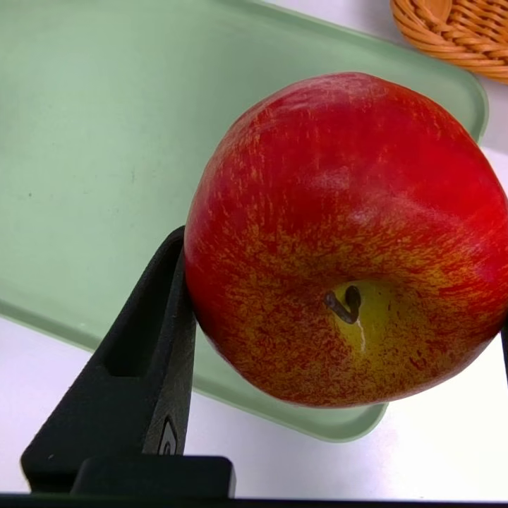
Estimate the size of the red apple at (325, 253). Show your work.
Physical span ≈ 6.5 cm
Edges: (197, 318), (493, 170)
Span in the image = √((493 - 197)² + (318 - 170)²) = 331 px
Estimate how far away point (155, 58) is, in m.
0.328
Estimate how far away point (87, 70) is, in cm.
33.1
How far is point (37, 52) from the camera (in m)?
0.333
